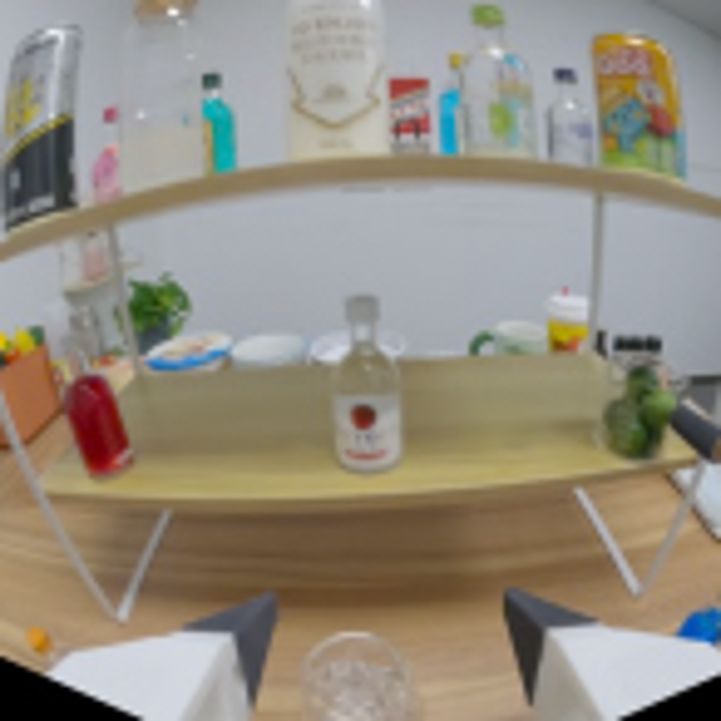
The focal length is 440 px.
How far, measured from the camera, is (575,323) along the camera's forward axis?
638mm

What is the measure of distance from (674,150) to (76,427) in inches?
15.39

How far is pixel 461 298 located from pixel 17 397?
1900mm

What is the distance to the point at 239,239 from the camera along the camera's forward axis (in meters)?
1.973

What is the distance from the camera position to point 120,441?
25.7 cm

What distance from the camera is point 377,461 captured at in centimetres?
24.0

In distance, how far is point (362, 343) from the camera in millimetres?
229

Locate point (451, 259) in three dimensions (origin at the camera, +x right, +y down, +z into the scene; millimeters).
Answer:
(433, -491, 2005)

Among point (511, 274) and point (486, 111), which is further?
point (511, 274)

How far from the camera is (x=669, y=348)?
215.5 cm

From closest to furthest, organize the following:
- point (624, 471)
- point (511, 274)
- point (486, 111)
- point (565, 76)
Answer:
point (486, 111) → point (624, 471) → point (565, 76) → point (511, 274)

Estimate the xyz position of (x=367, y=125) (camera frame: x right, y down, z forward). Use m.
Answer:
(0.002, -0.110, 0.181)

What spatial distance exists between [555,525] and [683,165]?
36.0 centimetres

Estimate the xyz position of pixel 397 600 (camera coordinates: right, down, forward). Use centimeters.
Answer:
(3.0, 20.5, 32.8)

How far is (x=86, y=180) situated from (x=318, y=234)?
109.3 cm

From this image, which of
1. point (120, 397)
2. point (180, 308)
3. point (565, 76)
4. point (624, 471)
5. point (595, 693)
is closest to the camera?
point (595, 693)

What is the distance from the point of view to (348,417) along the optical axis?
23.2 centimetres

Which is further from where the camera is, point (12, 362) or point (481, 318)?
point (481, 318)

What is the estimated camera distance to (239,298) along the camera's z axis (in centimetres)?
208.2

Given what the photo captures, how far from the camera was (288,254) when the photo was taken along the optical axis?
2005 mm

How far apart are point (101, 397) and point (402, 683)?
0.252 m

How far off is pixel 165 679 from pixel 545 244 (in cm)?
222.5

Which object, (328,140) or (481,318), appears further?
(481,318)
